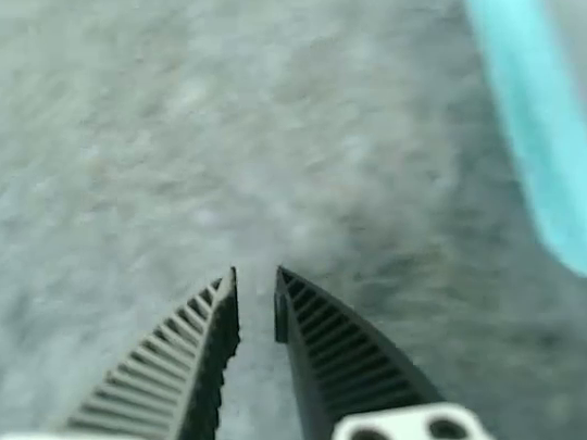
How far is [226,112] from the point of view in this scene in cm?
17.4

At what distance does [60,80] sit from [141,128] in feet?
0.136

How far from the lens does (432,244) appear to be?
15.3 centimetres

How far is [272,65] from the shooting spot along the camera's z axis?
17.5cm

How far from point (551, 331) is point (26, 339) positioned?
0.547 feet

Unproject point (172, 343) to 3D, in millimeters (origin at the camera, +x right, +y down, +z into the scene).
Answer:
(-25, 25, 100)

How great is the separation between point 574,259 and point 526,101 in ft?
0.162

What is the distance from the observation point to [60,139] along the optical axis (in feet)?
0.598

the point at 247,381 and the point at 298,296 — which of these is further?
the point at 247,381

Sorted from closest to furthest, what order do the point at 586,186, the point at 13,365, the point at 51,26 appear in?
the point at 586,186 < the point at 13,365 < the point at 51,26

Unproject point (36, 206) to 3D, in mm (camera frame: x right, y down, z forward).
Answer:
(-93, -5, 177)

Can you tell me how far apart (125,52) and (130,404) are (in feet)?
0.471

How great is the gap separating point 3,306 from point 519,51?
19.1 centimetres

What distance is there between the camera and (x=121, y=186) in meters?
0.174

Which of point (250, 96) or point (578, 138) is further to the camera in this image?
point (250, 96)

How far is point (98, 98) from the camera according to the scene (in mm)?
184

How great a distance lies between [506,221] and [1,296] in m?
0.171

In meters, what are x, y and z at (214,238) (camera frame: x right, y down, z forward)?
(-0.027, 0.006, 0.165)

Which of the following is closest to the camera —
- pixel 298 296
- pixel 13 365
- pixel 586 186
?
pixel 298 296

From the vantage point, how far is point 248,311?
0.517 ft

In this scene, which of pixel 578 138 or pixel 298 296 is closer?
pixel 298 296

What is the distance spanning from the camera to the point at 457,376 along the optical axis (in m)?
0.144

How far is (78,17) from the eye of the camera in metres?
0.193
